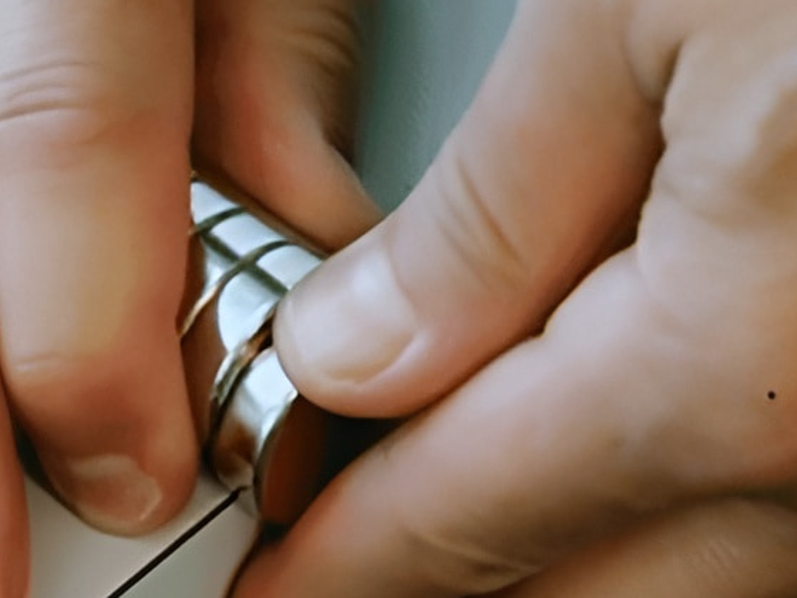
The scene depth at the surface at x=682, y=555 is 0.224 meters.
The scene depth at the metallic cylinder is 0.213 meters.
Straight-line distance, the surface at x=272, y=12 to the metallic cylinder near x=246, y=362: 0.048 meters.
The surface at x=272, y=12 lies at roughly 0.245 meters from the camera.
The Euclidean distance from the surface at x=739, y=81 to the surface at x=682, y=555 measures 0.060 meters.
The scene depth at the surface at x=739, y=81 is 0.185 meters.
The image puts the surface at x=470, y=359 at a depth of 0.210 meters.
